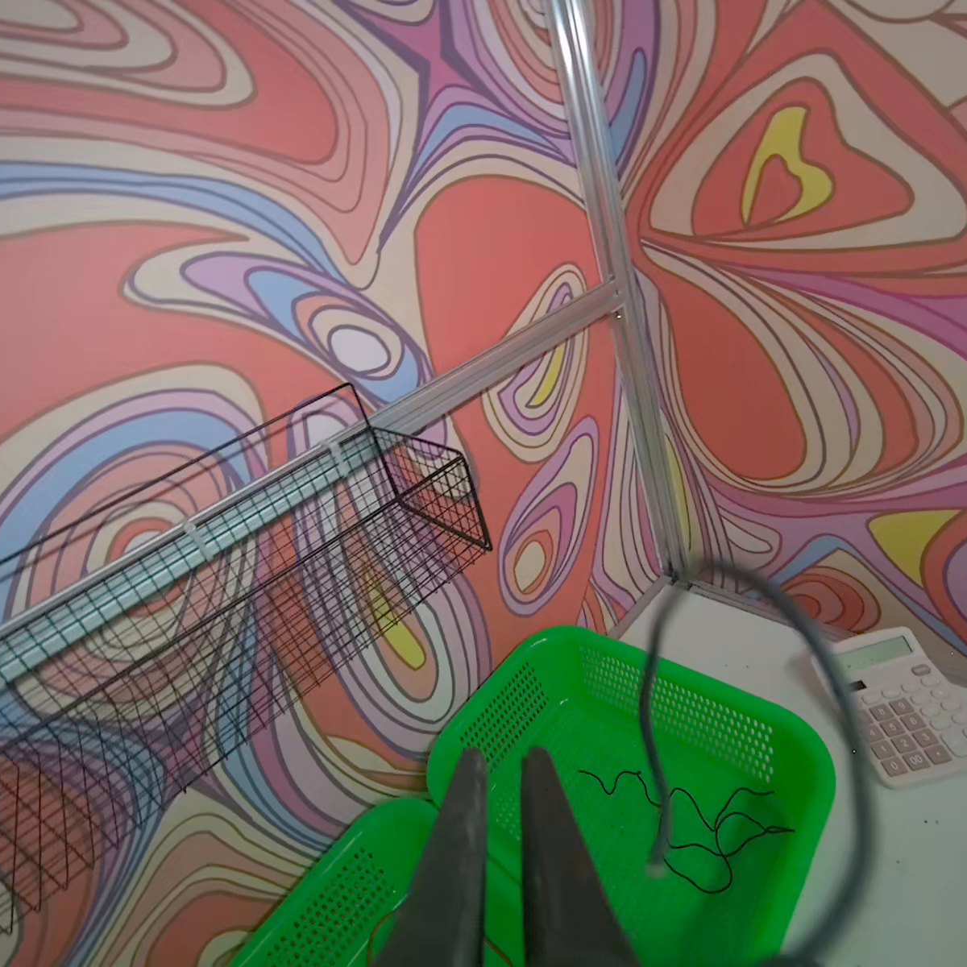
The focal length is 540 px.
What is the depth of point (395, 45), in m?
0.532
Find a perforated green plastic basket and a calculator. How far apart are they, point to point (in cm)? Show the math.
Perforated green plastic basket: at (746, 757), depth ~ 57.7 cm
Calculator: at (928, 736), depth ~ 55.3 cm
Difference across the image ~ 17.9 cm
Depth difference = 57.7 - 55.3 = 2.4 cm
Straight-line distance = sqrt(difference across the image**2 + depth difference**2) = sqrt(17.9**2 + 2.4**2) = 18.1 cm
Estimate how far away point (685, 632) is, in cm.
79.3
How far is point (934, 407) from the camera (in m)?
0.547
